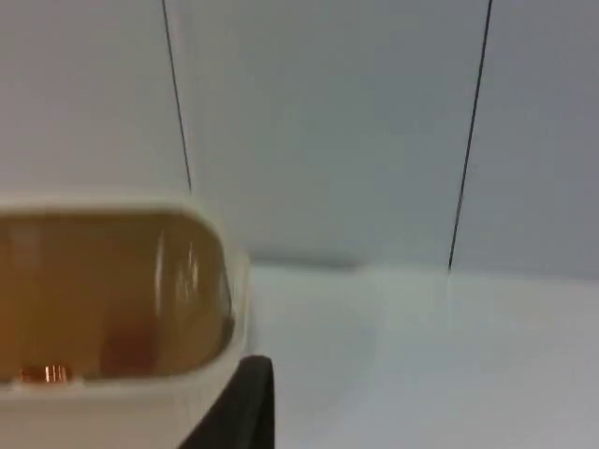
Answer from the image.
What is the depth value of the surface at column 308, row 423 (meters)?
0.631m.
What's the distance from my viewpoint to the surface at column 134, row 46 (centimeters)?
76.9cm.
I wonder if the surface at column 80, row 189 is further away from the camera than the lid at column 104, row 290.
Yes.
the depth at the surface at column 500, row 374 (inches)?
27.1in.
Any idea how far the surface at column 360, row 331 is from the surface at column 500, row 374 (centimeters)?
17.9cm.
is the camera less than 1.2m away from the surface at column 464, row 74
Yes.
